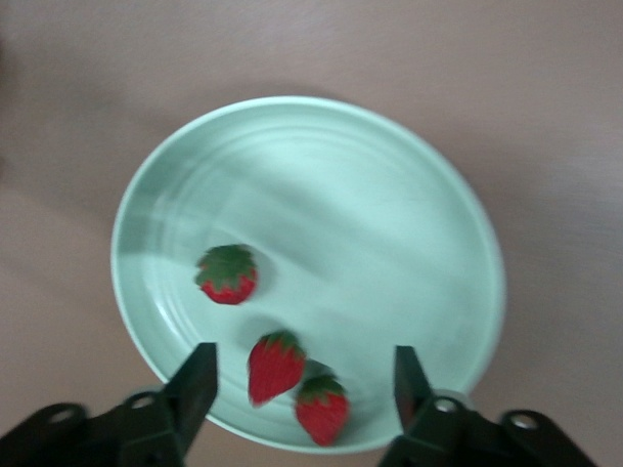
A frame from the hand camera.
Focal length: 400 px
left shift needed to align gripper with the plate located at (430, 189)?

no

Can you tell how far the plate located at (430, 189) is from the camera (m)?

0.186

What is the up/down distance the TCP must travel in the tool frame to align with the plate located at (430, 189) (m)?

up 0.077

